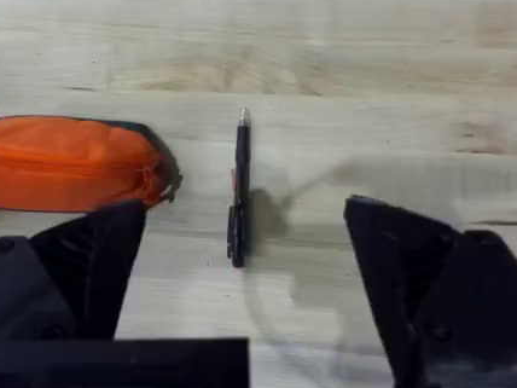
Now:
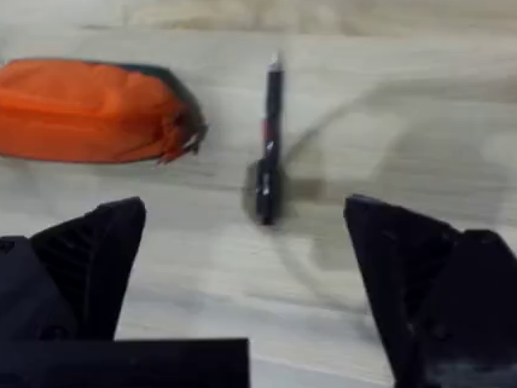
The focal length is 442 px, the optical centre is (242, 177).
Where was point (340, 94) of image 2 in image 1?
[301, 146]
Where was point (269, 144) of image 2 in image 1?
[239, 191]
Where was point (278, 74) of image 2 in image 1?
[247, 128]
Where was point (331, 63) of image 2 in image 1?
[292, 119]
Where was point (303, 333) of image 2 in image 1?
[276, 373]
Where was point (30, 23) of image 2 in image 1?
[18, 86]
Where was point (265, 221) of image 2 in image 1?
[236, 263]
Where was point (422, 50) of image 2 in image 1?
[369, 107]
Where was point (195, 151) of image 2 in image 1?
[170, 200]
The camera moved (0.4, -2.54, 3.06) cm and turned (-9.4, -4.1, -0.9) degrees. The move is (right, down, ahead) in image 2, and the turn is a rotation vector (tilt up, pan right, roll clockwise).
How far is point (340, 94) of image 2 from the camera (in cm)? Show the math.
Match in image 1: (301, 146)
Lens distortion: small
With the camera's turn undone = (301, 146) rotated by (9.4, 4.1, 0.9) degrees = (337, 72)
Disparity in y = 72 - 94 = -22 px
Pixels from centre = 72 - 177 = -105 px
Depth = (focal length * move down - pixels from centre * move ahead) / disparity = (442 * (-2.54) - (-105) * 3.06) / (-22) = (-1122.68 - (-321.3)) / (-22) = -801.38 / (-22) = 36.4 cm
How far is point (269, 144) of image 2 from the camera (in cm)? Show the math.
Match in image 1: (239, 191)
Lens distortion: small
With the camera's turn undone = (239, 191) rotated by (9.4, 4.1, 0.9) degrees = (271, 118)
Disparity in y = 118 - 144 = -26 px
Pixels from centre = 118 - 177 = -59 px
Depth = (focal length * move down - pixels from centre * move ahead) / disparity = (442 * (-2.54) - (-59) * 3.06) / (-26) = (-1122.68 - (-180.54)) / (-26) = -942.14 / (-26) = 36.2 cm
